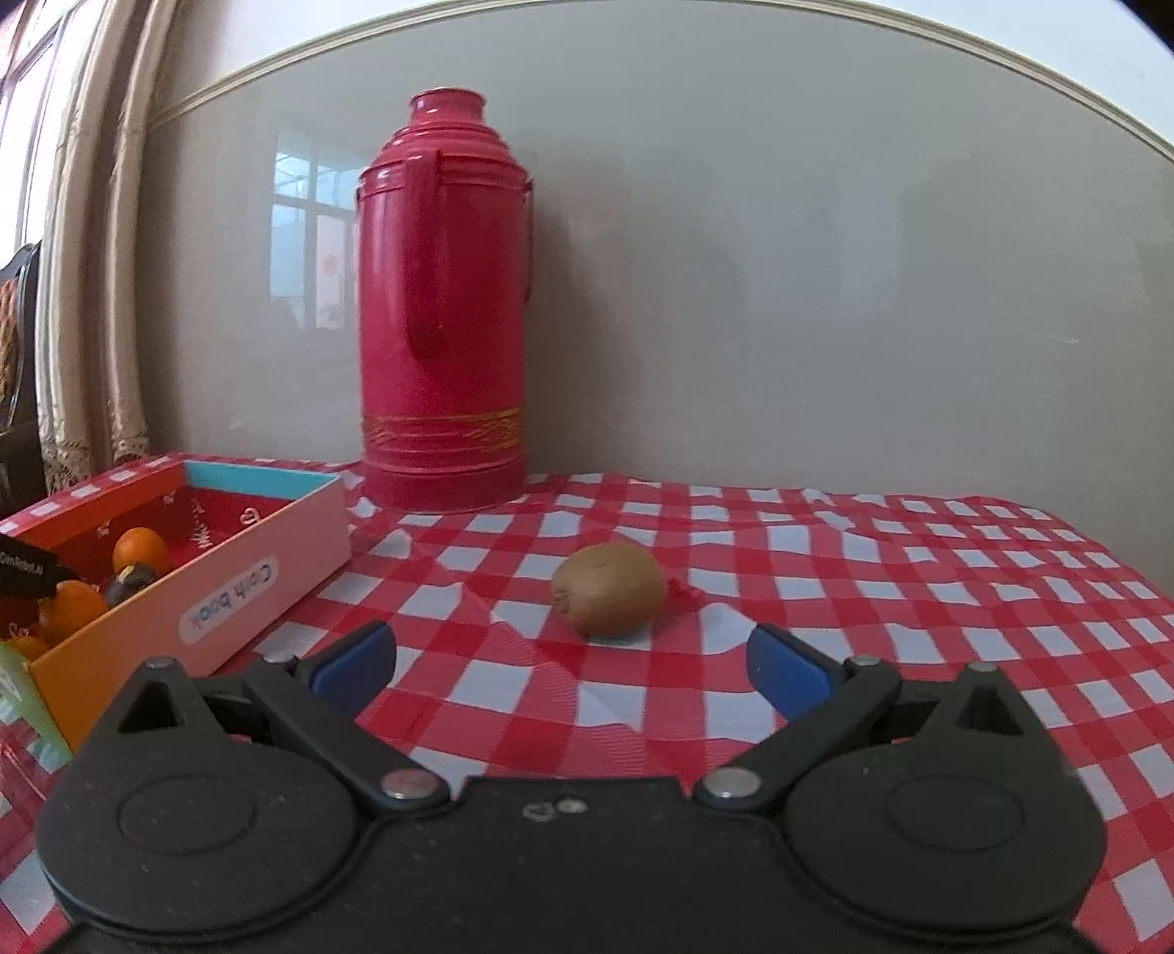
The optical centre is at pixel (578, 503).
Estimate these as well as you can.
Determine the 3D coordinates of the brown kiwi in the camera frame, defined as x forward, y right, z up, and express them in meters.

(0.252, 0.017, -0.042)

